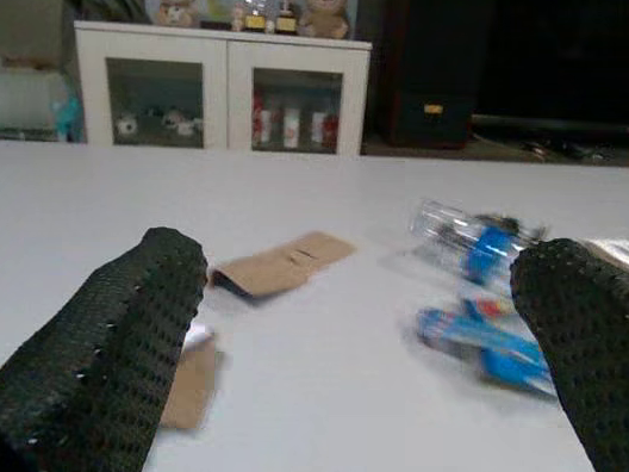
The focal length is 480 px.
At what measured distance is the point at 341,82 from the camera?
3.882 feet

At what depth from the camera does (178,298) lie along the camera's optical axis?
8.6cm

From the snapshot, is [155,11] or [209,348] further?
[155,11]

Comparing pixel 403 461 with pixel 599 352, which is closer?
pixel 599 352

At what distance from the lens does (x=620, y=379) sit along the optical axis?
0.240ft

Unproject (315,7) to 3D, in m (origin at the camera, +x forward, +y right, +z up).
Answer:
(1.332, 0.000, 0.649)

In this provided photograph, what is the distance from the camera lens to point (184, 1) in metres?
1.271

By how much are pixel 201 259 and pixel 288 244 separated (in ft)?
1.217

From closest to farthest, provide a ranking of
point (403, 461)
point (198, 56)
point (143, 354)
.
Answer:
point (143, 354), point (403, 461), point (198, 56)

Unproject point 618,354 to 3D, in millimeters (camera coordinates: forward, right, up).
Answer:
(73, 47, -18)

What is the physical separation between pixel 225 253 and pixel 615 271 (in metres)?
0.394

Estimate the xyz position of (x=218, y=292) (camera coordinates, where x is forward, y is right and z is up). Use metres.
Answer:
(0.387, -0.077, -0.045)

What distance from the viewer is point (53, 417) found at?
0.056 metres

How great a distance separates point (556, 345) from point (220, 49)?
45.47 inches

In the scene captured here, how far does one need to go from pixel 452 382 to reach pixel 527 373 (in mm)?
46

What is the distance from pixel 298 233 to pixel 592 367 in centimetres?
43.0

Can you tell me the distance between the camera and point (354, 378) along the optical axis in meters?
0.308

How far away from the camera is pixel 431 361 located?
0.327 m

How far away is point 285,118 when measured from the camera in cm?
122.2

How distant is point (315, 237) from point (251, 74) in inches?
30.81

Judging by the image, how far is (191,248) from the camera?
0.303ft

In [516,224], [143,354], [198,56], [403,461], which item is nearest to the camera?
[143,354]

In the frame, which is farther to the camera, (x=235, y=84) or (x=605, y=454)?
(x=235, y=84)
